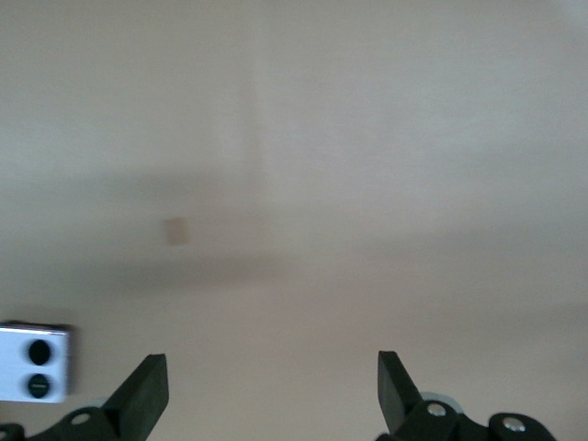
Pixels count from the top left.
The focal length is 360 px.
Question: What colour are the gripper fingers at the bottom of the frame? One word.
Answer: Black

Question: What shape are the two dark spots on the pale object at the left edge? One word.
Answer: Round

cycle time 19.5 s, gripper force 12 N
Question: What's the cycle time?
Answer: 19.5 s

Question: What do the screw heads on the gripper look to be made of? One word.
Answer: Metal

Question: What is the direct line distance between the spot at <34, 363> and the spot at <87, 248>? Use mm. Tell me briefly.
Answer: About 140 millimeters apart.

